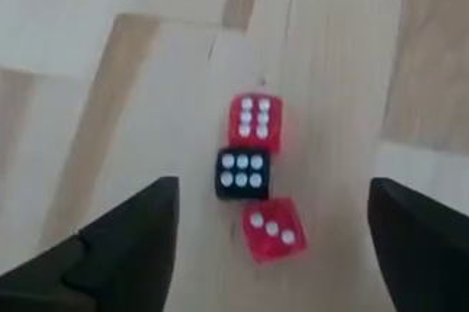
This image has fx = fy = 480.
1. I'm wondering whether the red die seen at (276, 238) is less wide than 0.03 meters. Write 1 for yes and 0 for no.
1
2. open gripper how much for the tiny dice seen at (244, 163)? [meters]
About 0.014 meters
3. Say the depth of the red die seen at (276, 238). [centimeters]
About 11.5 centimeters
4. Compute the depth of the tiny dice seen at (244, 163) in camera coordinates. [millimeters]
About 120 millimeters
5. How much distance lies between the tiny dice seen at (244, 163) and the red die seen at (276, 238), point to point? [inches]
About 0.8 inches
